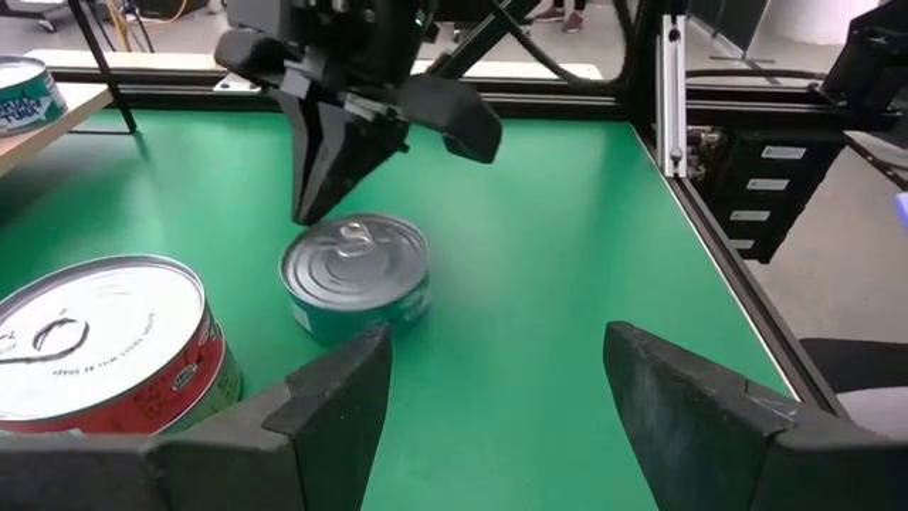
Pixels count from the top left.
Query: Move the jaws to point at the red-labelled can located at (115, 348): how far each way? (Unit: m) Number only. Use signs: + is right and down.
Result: -0.146, 0.039
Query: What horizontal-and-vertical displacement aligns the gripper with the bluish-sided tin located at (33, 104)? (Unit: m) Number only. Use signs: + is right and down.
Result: -0.329, -0.048
